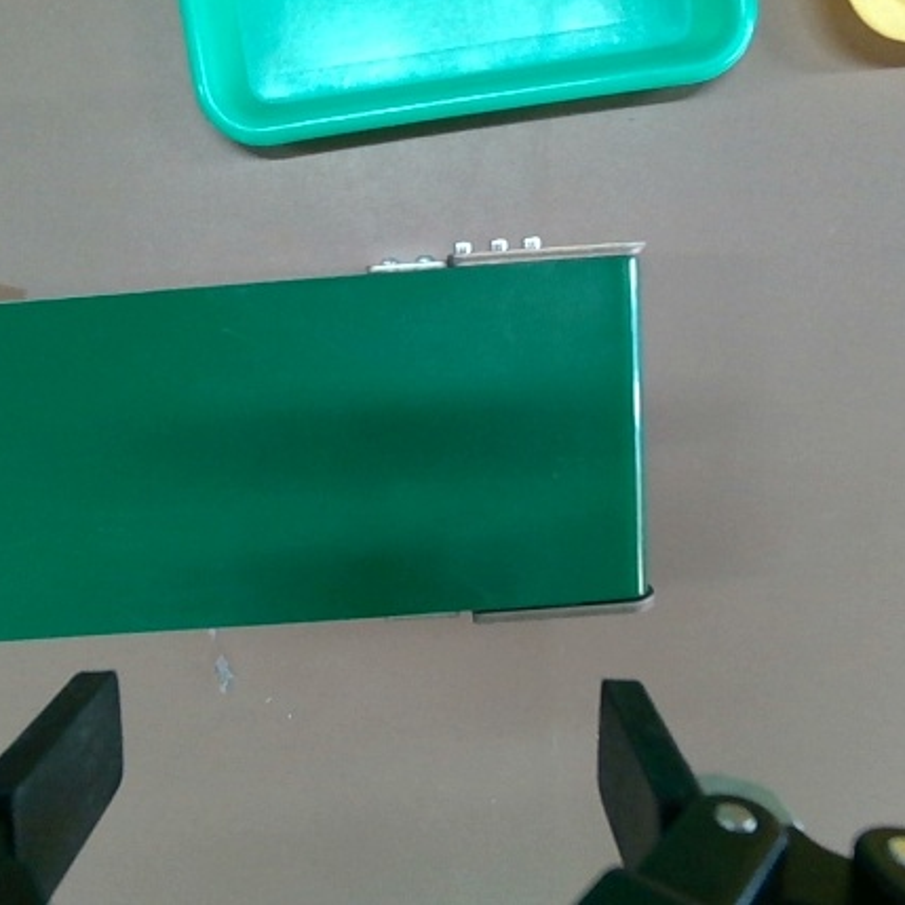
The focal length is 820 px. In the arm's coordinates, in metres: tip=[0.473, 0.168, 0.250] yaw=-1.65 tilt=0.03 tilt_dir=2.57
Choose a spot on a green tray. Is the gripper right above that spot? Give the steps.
Green tray: pixel (376, 9)
Where the gripper would land: (397, 480)
Gap right in the picture ≈ -0.009 m
Gap up in the picture ≈ 0.211 m
Picture right, in the arm's axes = (cos(yaw), sin(yaw)) = (cos(-1.65), sin(-1.65)) = (-0.079, -0.997)
Picture up, in the arm's axes = (-sin(yaw), cos(yaw)) = (0.997, -0.079)
Move = gap right × picture right + gap up × picture up = -0.009 × (-0.079, -0.997) + 0.211 × (0.997, -0.079) = (0.211, -0.008) m
New position = tip + move = (0.473, 0.168) + (0.211, -0.008) = (0.684, 0.160) m
Length of the move = √(0.211² + (-0.008)²) = 0.211 m
Lined up (within 0.02 m)? 0.211 ≥ 0.02, so no
